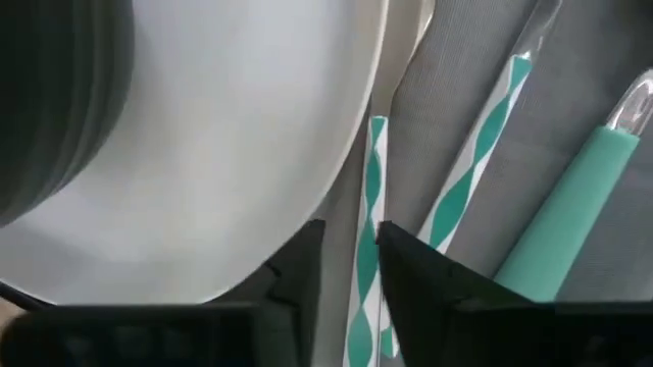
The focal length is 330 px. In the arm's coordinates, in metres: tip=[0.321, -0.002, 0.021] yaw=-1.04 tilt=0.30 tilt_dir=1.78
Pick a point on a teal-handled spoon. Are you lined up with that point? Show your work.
Teal-handled spoon: at (576, 194)
Spot straight below the gripper: (367, 215)
Gap right in the image ≈ 0.065 m
Gap up in the image ≈ 0.016 m
Image right, in the arm's axes = (cos(yaw), sin(yaw)) = (cos(-1.04), sin(-1.04)) = (0.506, -0.862)
Image up, in the arm's axes = (-sin(yaw), cos(yaw)) = (0.862, 0.506)
Move = gap right * image right + gap up * image up = 0.065 * (0.506, -0.862) + 0.016 * (0.862, 0.506) = (0.047, -0.048) m
Target = tip + move = (0.321, -0.002) + (0.047, -0.048) = (0.368, -0.050) m
Distance to move = sqrt(0.047^2 + (-0.048)^2) = 0.067 m
Lined up (within 0.02 m)? 0.067 >= 0.02, so no
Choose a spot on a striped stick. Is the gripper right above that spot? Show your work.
Striped stick: at (367, 256)
Spot straight below the gripper: (367, 215)
Gap right in the image ≈ 0.001 m
Gap up in the image ≈ -0.017 m
Image right, in the arm's axes = (cos(yaw), sin(yaw)) = (cos(-1.04), sin(-1.04)) = (0.506, -0.862)
Image up, in the arm's axes = (-sin(yaw), cos(yaw)) = (0.862, 0.506)
Move = gap right * image right + gap up * image up = 0.001 * (0.506, -0.862) + (-0.017) * (0.862, 0.506) = (-0.014, -0.009) m
Target = tip + move = (0.321, -0.002) + (-0.014, -0.009) = (0.307, -0.011) m
Distance to move = sqrt((-0.014)^2 + (-0.009)^2) = 0.017 m
Lined up (within 0.02 m)? 0.017 < 0.02, so yes
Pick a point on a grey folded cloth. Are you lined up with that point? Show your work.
Grey folded cloth: at (480, 71)
Spot straight below the gripper: (367, 215)
Gap right in the image ≈ 0.034 m
Gap up in the image ≈ 0.053 m
Image right, in the arm's axes = (cos(yaw), sin(yaw)) = (cos(-1.04), sin(-1.04)) = (0.506, -0.862)
Image up, in the arm's axes = (-sin(yaw), cos(yaw)) = (0.862, 0.506)
Move = gap right * image right + gap up * image up = 0.034 * (0.506, -0.862) + 0.053 * (0.862, 0.506) = (0.063, -0.002) m
Target = tip + move = (0.321, -0.002) + (0.063, -0.002) = (0.384, -0.004) m
Distance to move = sqrt(0.063^2 + (-0.002)^2) = 0.063 m
Lined up (within 0.02 m)? 0.063 >= 0.02, so no
